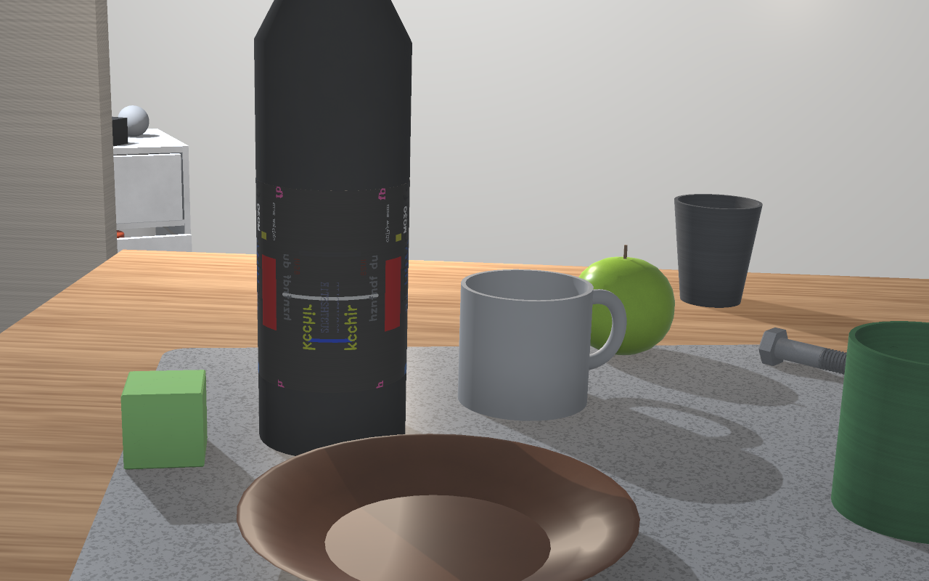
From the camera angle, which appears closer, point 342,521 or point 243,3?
point 342,521

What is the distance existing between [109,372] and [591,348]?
13.80 inches

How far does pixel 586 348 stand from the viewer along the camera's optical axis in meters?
0.783

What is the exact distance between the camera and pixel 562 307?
0.757 metres

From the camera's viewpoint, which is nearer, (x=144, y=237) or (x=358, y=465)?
(x=358, y=465)

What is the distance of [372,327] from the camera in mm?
689

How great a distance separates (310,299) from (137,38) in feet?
14.022

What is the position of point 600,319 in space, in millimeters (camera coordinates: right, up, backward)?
(98, -21, -881)

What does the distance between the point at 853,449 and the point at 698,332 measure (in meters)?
0.353

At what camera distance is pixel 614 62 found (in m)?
4.092

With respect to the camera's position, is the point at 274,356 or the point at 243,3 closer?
the point at 274,356

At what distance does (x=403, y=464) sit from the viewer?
0.661 metres

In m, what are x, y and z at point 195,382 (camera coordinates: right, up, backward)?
(-0.152, -0.052, -0.690)

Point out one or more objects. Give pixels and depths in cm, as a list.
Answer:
- cup (714, 247): 104.1 cm
- plate (437, 512): 62.5 cm

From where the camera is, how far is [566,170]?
166.53 inches

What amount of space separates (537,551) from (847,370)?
193 millimetres

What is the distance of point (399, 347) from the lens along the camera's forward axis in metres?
0.711

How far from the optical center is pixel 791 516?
2.108ft
